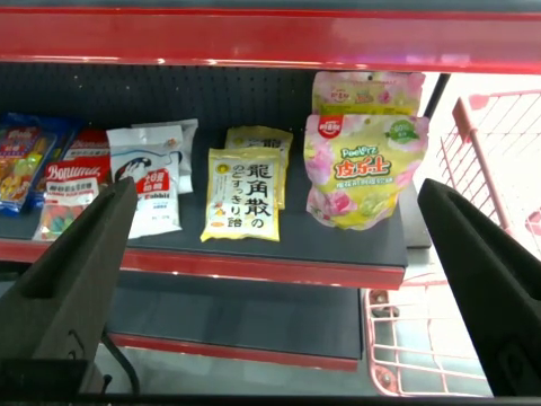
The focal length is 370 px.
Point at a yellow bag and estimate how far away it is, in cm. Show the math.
Position in the image: (242, 204)
Endpoints: (208, 193), (276, 195)
Size in pixels = sqrt((276 - 208)^2 + (195 - 193)^2) = 68 px
Real size ≈ 12.2 cm
Distance = focal length * real size / size in pixels = 370 * 12.2 / 68 = 66.4 cm
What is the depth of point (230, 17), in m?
0.269
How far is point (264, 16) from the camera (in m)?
0.266
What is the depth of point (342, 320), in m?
0.940
